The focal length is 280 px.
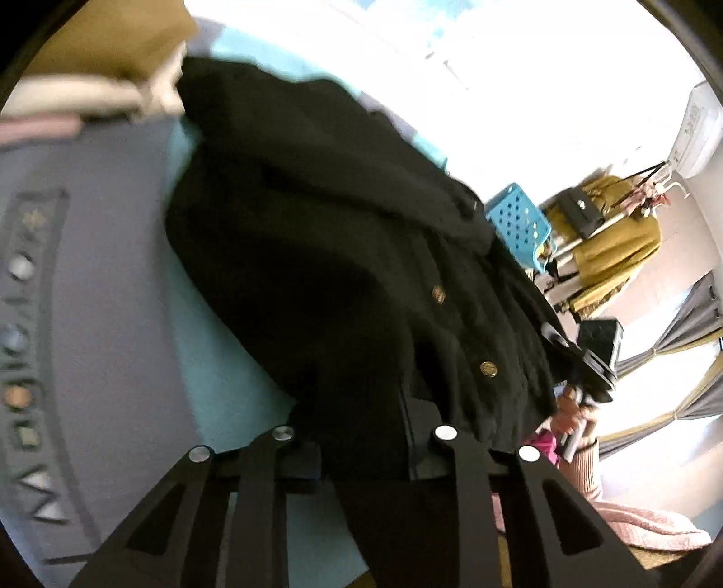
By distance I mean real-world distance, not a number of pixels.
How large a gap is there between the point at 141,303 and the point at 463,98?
2.087ft

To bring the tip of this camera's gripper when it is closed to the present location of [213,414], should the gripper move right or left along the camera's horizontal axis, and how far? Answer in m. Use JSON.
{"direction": "left", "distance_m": 0.059}

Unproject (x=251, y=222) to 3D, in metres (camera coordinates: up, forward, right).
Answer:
(0.044, 0.127, -0.056)

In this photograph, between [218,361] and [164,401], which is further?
[218,361]

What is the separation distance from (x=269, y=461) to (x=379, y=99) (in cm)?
54.4

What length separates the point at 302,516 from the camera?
0.096 meters

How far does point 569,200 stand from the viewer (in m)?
0.899

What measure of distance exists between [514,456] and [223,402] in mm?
108

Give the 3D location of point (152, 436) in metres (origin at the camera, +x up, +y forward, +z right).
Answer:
(-0.047, 0.072, -0.077)

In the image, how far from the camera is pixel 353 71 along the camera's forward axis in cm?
33.1

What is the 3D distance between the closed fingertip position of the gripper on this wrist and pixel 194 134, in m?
0.196

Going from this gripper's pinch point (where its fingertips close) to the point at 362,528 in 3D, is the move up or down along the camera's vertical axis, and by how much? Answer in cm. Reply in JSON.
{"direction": "down", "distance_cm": 3.0}

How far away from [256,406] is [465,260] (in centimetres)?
26.3

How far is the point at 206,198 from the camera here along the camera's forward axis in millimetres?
124

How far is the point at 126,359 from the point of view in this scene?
3.03 inches

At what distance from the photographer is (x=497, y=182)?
0.784 metres

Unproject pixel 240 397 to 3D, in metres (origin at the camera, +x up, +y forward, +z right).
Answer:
(-0.038, 0.106, -0.052)

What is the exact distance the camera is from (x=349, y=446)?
0.263 ft

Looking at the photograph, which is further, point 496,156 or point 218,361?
point 496,156

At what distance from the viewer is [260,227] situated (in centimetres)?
12.7

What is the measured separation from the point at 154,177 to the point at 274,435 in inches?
5.84

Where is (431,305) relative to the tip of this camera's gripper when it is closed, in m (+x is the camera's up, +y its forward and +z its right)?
(0.037, 0.089, 0.057)

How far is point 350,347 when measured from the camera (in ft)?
0.370

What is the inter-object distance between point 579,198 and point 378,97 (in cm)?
103.7

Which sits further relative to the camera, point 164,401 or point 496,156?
point 496,156

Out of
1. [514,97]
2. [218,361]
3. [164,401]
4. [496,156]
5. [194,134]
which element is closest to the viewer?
[164,401]

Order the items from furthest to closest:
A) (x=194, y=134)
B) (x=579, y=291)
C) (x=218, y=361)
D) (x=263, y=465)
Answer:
1. (x=579, y=291)
2. (x=194, y=134)
3. (x=218, y=361)
4. (x=263, y=465)
